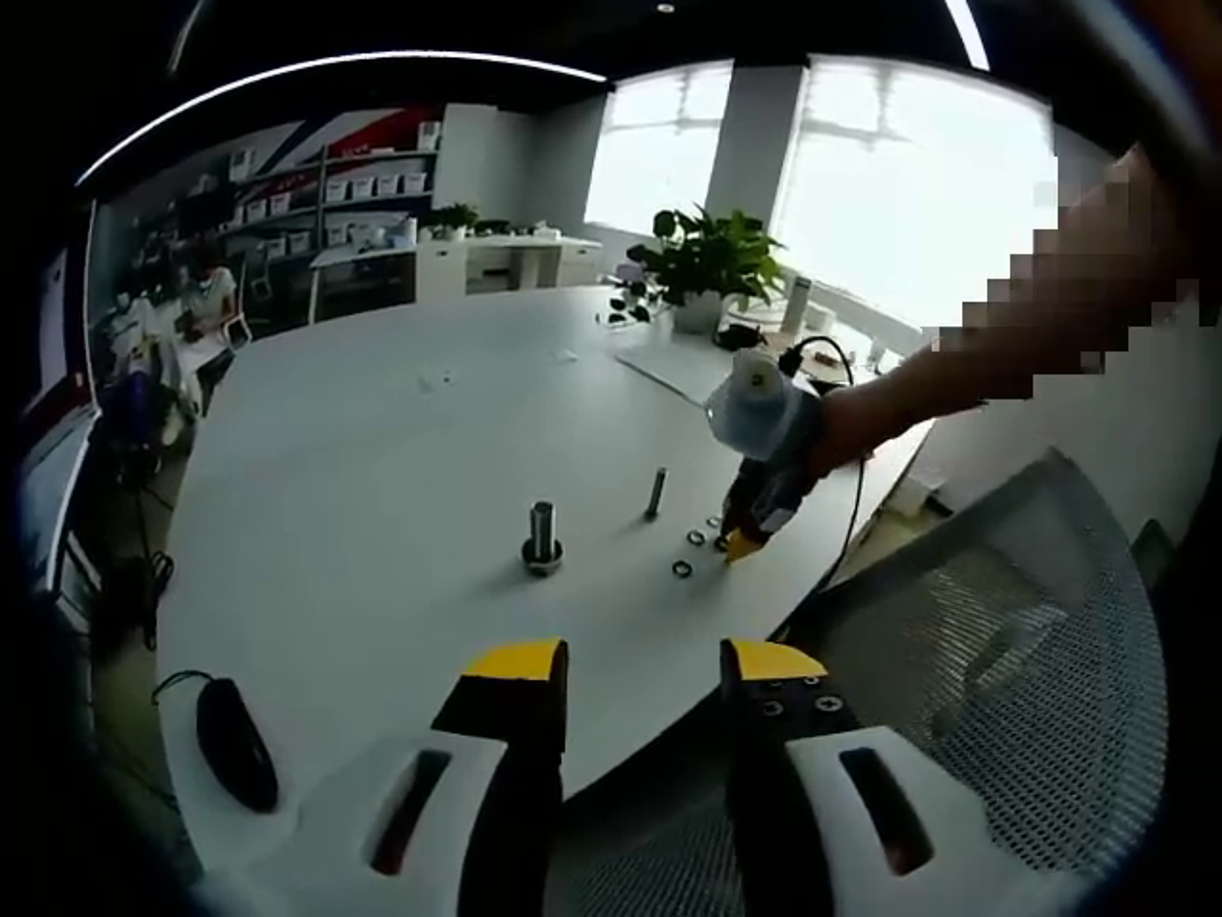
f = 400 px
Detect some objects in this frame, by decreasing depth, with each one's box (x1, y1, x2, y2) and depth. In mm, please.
- white cabinet: [542, 245, 601, 287]; 3457 mm
- green potted plant: [430, 203, 479, 241]; 2706 mm
- white cabinet: [416, 243, 468, 302]; 2541 mm
- green potted plant: [626, 206, 781, 332]; 920 mm
- metal bolt: [529, 501, 556, 564]; 309 mm

